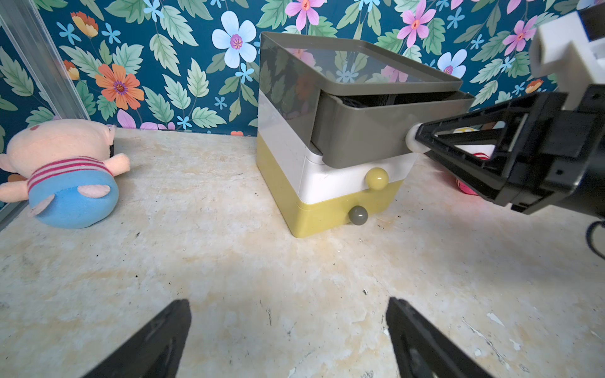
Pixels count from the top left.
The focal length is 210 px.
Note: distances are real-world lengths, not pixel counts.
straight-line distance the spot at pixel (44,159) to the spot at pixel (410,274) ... 518 millimeters.
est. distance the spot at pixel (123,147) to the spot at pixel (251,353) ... 431 millimeters.
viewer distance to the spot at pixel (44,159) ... 269 millimeters.
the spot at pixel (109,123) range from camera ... 494 millimeters.
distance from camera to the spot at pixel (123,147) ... 423 millimeters.
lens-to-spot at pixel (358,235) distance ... 352 millimeters.
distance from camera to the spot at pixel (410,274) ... 313 millimeters.
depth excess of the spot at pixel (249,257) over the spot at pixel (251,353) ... 75 millimeters.
